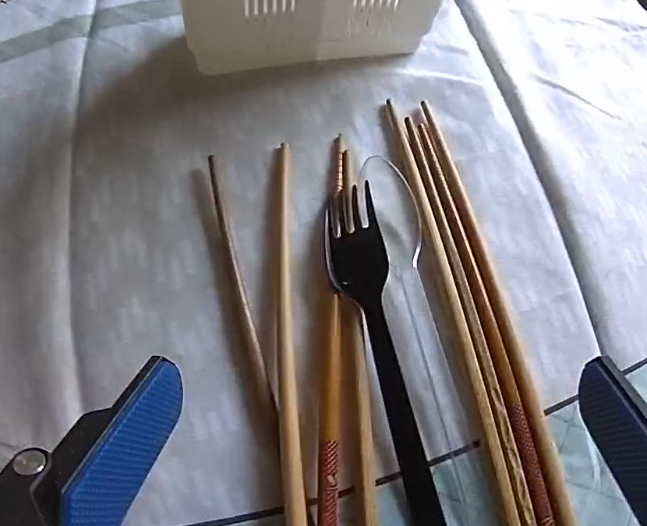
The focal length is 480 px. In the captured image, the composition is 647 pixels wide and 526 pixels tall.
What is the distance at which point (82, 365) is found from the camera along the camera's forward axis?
0.611 feet

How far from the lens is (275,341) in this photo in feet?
0.646

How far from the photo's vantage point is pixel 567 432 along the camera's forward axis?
19.0 cm

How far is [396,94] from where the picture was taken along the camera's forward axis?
9.68 inches

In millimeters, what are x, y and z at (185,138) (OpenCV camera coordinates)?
(-70, -61, 227)

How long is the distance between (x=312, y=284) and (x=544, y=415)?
4.66 inches

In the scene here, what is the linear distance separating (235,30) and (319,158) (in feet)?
0.253

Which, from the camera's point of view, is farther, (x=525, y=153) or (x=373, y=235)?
(x=525, y=153)

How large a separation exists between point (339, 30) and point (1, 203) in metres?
0.199

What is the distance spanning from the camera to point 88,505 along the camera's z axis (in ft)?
0.238

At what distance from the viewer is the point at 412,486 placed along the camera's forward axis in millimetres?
178

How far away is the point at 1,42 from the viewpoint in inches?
9.62

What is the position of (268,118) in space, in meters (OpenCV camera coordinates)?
(-0.029, -0.073, 0.235)

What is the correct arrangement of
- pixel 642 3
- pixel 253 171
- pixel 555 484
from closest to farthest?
pixel 555 484, pixel 253 171, pixel 642 3

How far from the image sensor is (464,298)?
0.206 metres

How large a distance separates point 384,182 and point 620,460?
0.170 metres

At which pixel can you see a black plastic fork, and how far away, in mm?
(383, 343), 194 mm

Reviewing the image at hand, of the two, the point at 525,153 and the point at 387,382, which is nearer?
the point at 387,382

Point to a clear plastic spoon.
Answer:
(411, 218)
